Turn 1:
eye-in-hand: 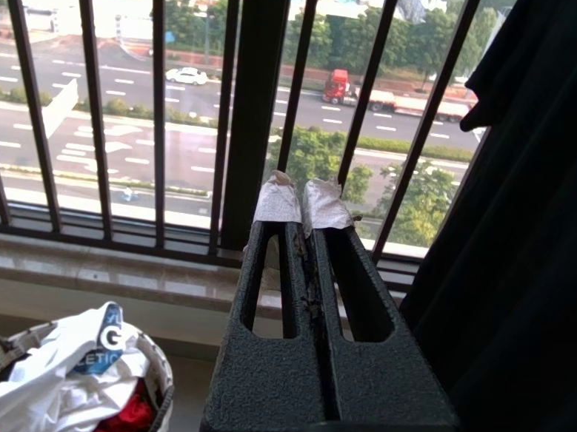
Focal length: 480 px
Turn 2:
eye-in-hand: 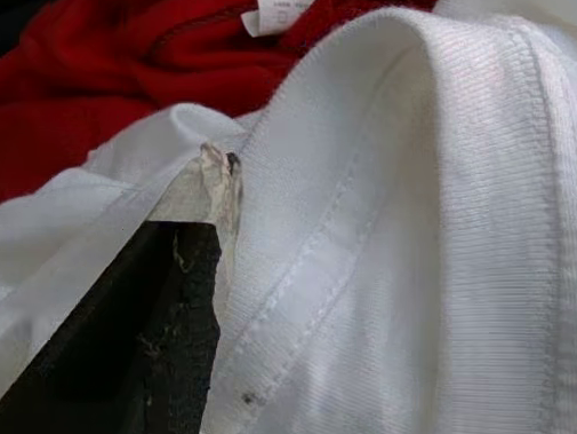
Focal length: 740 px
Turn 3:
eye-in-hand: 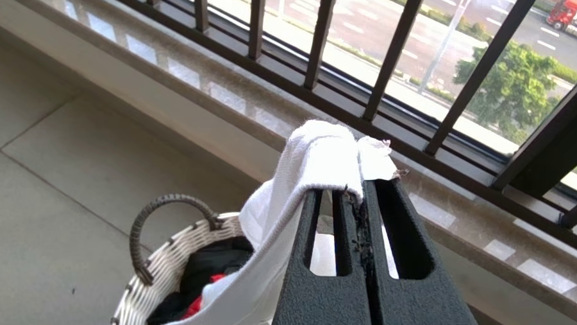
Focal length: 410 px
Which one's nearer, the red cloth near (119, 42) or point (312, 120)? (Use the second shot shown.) point (312, 120)
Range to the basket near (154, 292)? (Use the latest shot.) 60.1 centimeters
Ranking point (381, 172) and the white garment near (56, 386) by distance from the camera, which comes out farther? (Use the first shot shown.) point (381, 172)
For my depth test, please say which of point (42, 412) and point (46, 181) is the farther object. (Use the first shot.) point (46, 181)
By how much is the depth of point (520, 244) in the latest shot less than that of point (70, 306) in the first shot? 51.3 centimeters
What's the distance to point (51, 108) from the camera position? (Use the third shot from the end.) 98.8 centimeters
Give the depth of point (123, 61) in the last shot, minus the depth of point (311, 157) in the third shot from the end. -16.1 centimeters
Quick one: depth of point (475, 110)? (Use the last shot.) 71.3 centimeters
